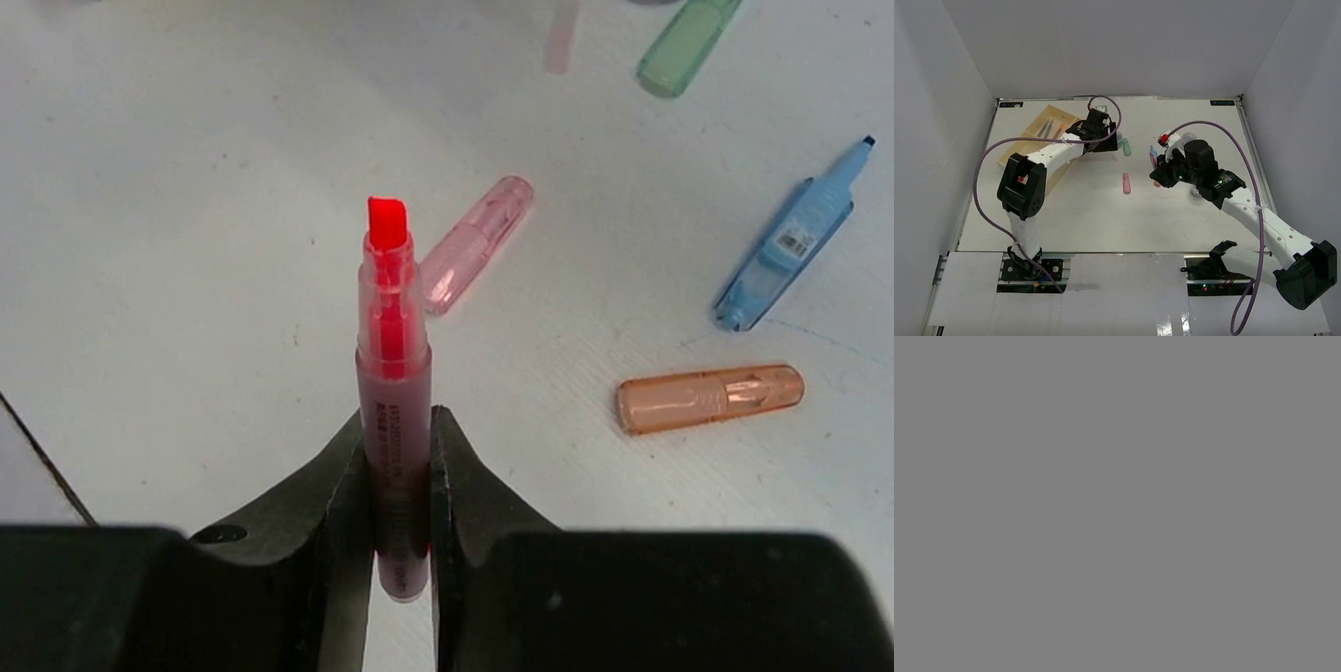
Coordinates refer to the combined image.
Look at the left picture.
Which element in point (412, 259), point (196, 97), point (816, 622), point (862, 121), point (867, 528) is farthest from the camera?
point (196, 97)

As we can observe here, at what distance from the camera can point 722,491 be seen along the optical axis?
0.30 m

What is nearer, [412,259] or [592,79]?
[412,259]

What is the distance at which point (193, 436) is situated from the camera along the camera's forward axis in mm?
346

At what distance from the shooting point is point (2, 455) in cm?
36.3

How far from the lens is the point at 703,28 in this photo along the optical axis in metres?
0.33

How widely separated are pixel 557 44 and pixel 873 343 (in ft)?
0.74

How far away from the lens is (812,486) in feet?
0.97

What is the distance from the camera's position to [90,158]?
0.39 m

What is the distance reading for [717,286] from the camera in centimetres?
31.6

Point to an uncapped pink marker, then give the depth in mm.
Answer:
(396, 341), 89 mm

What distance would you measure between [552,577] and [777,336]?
31.6 cm

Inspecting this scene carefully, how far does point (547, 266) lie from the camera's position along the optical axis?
33.1 centimetres

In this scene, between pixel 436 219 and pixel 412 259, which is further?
pixel 436 219

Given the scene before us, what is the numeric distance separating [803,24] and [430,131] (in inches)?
7.97

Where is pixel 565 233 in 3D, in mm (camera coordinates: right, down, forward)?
(62, -54, 332)

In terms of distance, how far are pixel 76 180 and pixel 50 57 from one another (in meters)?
0.09

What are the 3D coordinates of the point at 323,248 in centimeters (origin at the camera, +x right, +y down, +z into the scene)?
(-6.9, -4.9, 35.2)
